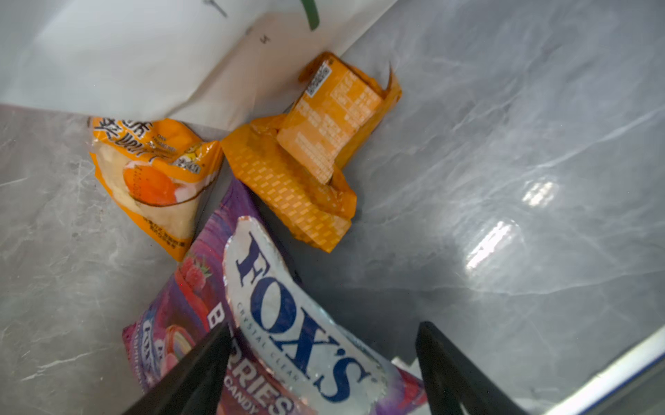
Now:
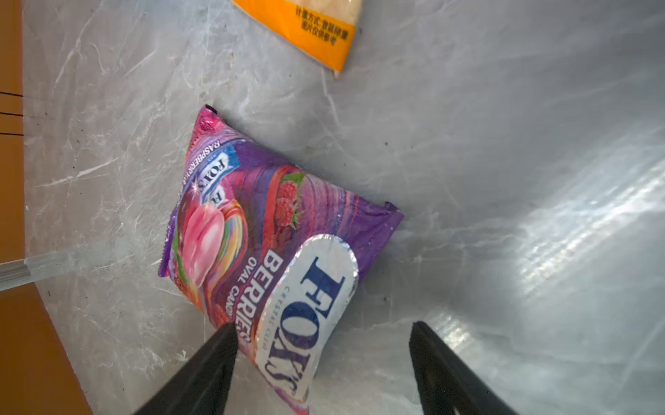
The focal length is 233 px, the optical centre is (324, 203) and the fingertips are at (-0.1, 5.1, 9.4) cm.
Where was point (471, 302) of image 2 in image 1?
out of view
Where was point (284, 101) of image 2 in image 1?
[147, 263]
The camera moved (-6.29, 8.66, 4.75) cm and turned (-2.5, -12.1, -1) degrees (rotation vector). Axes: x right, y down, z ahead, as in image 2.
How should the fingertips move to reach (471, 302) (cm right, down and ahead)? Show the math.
Same point in image 1: out of view, so can't triangulate
Estimated depth ≈ 10.4 cm
Right of the camera ≈ 6.6 cm
Down from the camera ≈ 4.1 cm
Offset = (right, down, depth) - fingertips = (6.6, 4.1, 10.4) - (-0.1, 5.1, 9.4) = (6.7, -1.0, 1.0) cm
Would closing now pinch that exact spot? no
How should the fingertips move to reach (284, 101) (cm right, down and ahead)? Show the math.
Same point in image 1: (147, 263)
Lens distortion: small
Without the rotation = (147, 263) rotated by (2.5, 12.1, 1) degrees = (215, 243)
Parallax in y = 243 - 101 = 142 px
Pixels from centre = 243 - 203 = 40 px
Depth = (focal length · move down - pixels from centre · move ahead) / parallax = (233 · 8.66 - 40 · 4.75) / 142 = (2017.78 - 190) / 142 = 1827.78 / 142 = 12.9 cm
Right of the camera ≈ -2.2 cm
Down from the camera ≈ -5.3 cm
Offset = (right, down, depth) - fingertips = (-2.2, -5.3, 12.9) - (-0.1, 5.1, 9.4) = (-2.1, -10.4, 3.5) cm
Would closing now pinch that exact spot? no
